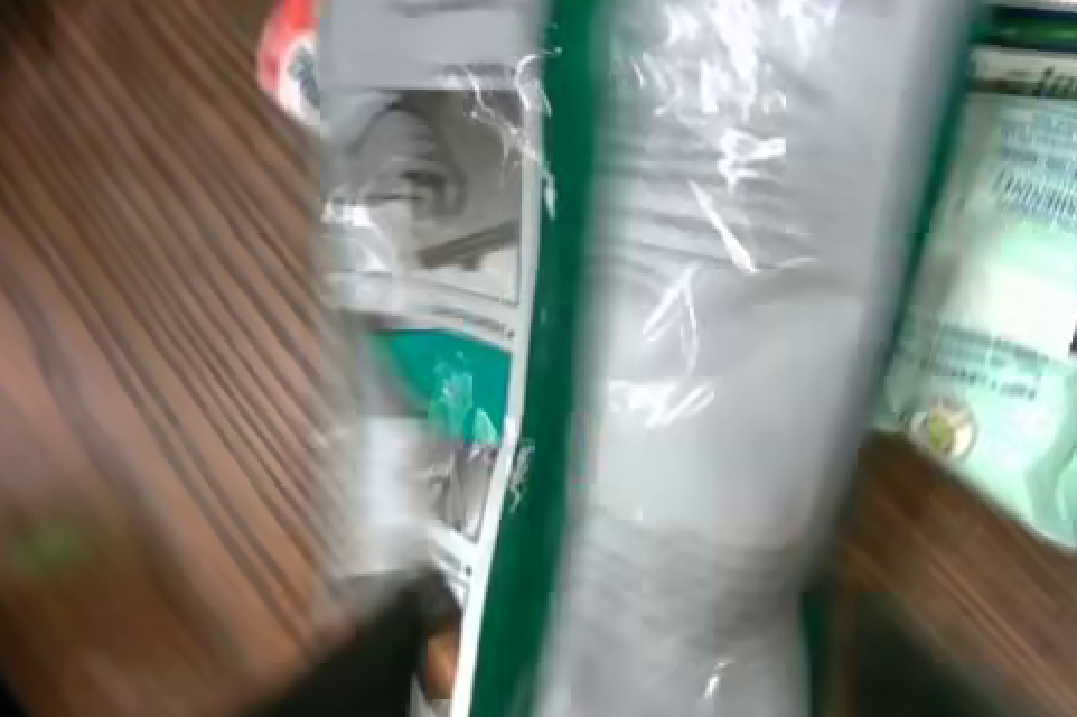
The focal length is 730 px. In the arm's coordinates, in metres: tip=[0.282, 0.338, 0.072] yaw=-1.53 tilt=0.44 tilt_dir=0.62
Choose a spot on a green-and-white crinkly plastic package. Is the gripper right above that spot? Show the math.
Green-and-white crinkly plastic package: pixel (666, 350)
Where the gripper would land: (682, 537)
Error right in the image ≈ -0.004 m
Error up in the image ≈ 0.033 m
Image right, in the arm's axes = (cos(yaw), sin(yaw)) = (cos(-1.53), sin(-1.53)) = (0.041, -0.999)
Image up, in the arm's axes = (-sin(yaw), cos(yaw)) = (0.999, 0.041)
Move = error right × image right + error up × image up = -0.004 × (0.041, -0.999) + 0.033 × (0.999, 0.041) = (0.033, 0.005) m
New position = tip + move = (0.282, 0.338) + (0.033, 0.005) = (0.315, 0.343) m
Length of the move = √(0.033² + 0.005²) = 0.033 m
Lined up (within 0.02 m)? 0.033 ≥ 0.02, so no
